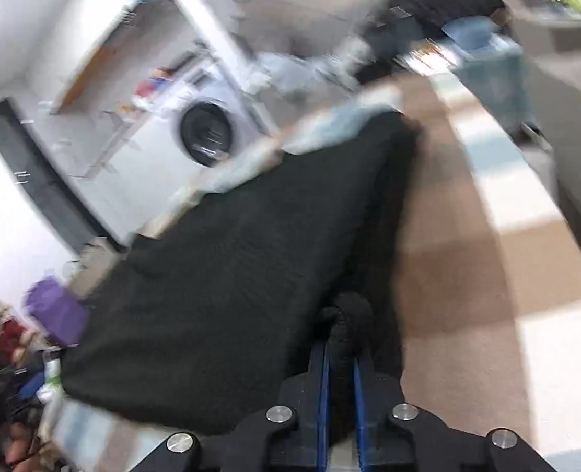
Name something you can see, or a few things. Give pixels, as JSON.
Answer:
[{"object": "black garment", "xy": [229, 289]}]

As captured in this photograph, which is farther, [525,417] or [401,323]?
[401,323]

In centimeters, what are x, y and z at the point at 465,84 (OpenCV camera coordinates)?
(57.3, -54.8, 89.5)

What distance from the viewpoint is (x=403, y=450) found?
0.060 metres

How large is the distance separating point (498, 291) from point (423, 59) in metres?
1.106

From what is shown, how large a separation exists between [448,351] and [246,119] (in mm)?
2329

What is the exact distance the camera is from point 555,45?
1.225 ft

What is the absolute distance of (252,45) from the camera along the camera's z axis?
80.18 inches

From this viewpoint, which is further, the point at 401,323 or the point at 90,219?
the point at 90,219

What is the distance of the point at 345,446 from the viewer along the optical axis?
0.131 metres

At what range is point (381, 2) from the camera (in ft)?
6.744

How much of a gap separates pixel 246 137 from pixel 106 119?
2227 millimetres

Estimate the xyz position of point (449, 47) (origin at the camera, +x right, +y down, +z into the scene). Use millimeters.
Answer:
(554, -736, 942)

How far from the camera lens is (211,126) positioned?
7.720ft

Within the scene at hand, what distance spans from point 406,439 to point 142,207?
3.498 m

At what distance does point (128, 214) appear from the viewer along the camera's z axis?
326.0 cm

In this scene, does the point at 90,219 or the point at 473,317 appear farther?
the point at 90,219

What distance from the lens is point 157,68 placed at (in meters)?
2.795
